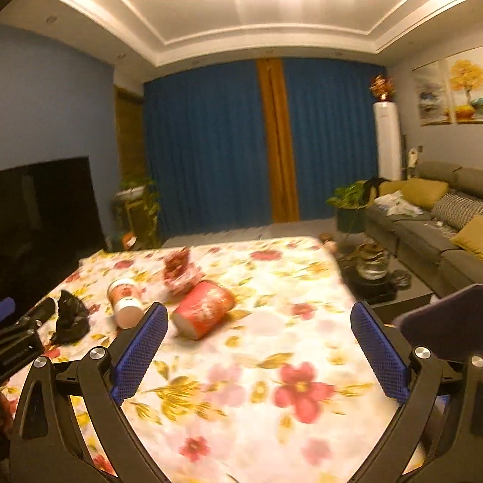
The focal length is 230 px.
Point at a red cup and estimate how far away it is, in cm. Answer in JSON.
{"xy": [204, 308], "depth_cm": 31.0}
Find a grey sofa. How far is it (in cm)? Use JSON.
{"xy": [424, 236], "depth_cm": 139.8}
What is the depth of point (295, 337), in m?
0.30
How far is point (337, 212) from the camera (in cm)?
122.0
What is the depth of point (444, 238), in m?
1.29
